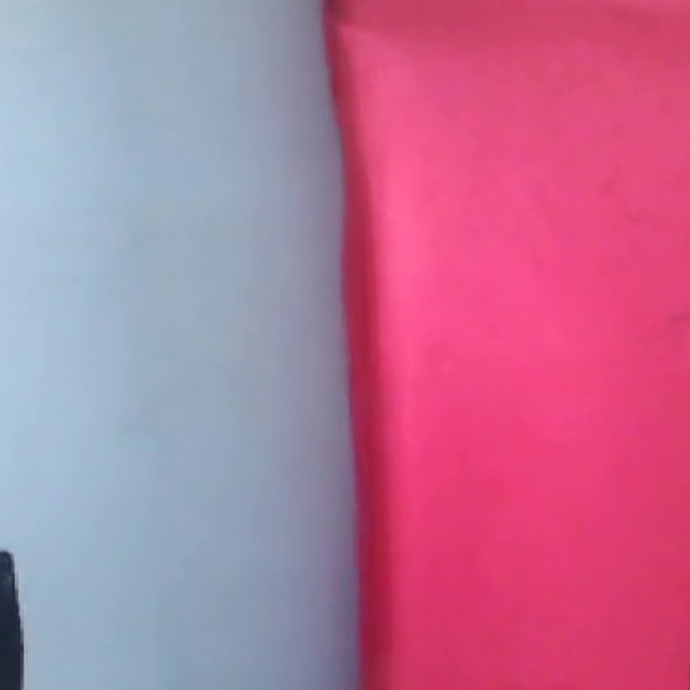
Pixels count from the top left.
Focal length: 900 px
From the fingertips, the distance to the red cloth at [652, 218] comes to 4 inches.
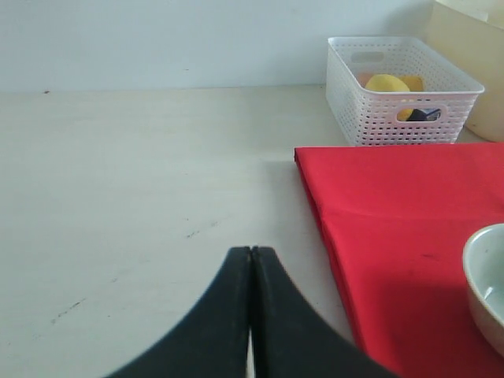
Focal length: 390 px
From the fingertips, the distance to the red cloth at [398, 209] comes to 12 inches.
